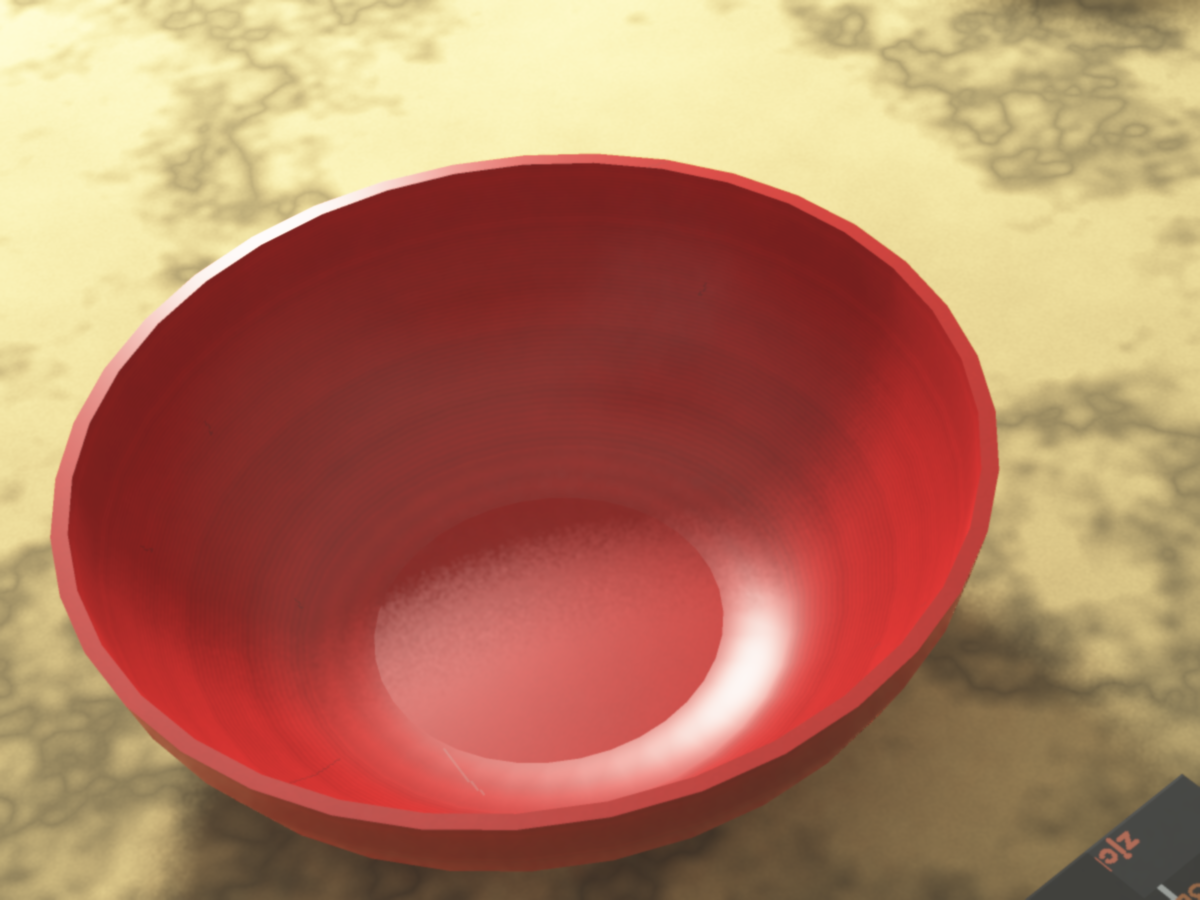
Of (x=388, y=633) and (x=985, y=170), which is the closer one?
(x=388, y=633)

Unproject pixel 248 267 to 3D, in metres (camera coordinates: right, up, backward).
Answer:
(-0.068, 0.035, -0.464)

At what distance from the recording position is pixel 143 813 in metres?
0.433

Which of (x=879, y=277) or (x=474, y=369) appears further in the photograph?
(x=474, y=369)

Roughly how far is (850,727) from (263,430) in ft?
0.484

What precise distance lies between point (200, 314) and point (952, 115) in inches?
7.62

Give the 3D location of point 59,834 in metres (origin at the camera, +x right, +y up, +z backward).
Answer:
(-0.097, -0.069, -0.431)

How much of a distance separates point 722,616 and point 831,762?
3.7 centimetres

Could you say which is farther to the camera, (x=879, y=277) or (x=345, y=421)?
(x=345, y=421)

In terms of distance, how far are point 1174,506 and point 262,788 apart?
0.193m

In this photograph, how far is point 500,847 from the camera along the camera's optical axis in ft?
1.200

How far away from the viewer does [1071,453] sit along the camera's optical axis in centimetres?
47.7

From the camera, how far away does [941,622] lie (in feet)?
1.261

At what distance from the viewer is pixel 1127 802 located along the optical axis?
0.416 metres

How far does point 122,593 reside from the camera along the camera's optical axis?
0.425m

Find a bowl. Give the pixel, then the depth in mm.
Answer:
(527,508), 473 mm

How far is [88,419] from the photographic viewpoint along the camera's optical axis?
1.420ft

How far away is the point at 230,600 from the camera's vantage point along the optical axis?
0.448 meters
